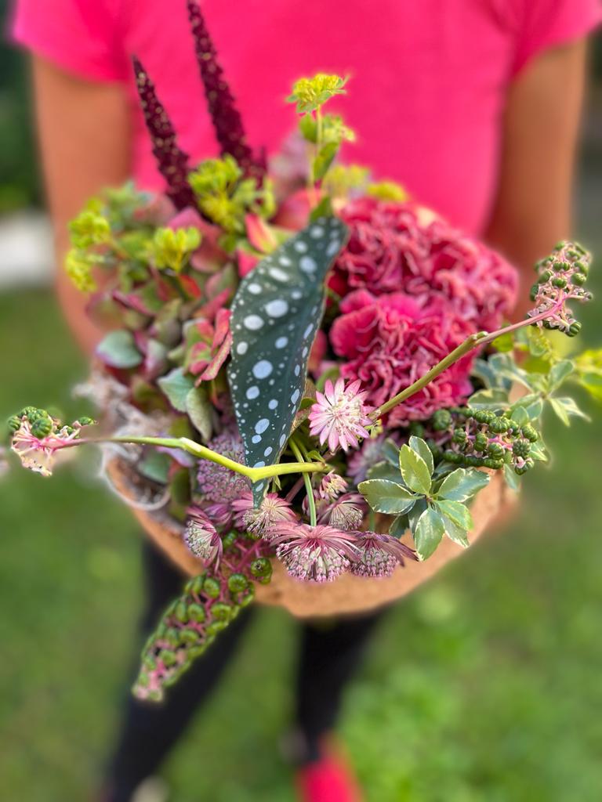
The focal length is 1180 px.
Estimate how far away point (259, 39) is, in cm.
81.0
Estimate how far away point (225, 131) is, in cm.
63.8
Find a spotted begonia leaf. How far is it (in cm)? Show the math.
Position in the image: (278, 337)
Edge pixels: (257, 501), (312, 222)
Size in the image = sqrt((312 - 257)**2 + (501 - 222)**2) = 284 px
Actual size ~ 13.8 cm
Depth = focal length * actual size / size in the image = 1180 * 13.8 / 284 = 57.3 cm
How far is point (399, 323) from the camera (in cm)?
59.6
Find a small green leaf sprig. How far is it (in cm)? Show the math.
Position in the image: (422, 495)
Edge pixels: (375, 466), (470, 527)
Size in the image = sqrt((470 - 375)**2 + (527 - 466)**2) = 113 px
Actual size ~ 5.2 cm
Depth = focal length * actual size / size in the image = 1180 * 5.2 / 113 = 54.3 cm
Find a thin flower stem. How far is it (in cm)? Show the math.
Position in the image: (218, 457)
Edge pixels: (75, 440), (324, 471)
Size in the image = sqrt((324 - 75)**2 + (471 - 440)**2) = 251 px
Actual size ~ 11.1 cm
Depth = focal length * actual size / size in the image = 1180 * 11.1 / 251 = 52.2 cm
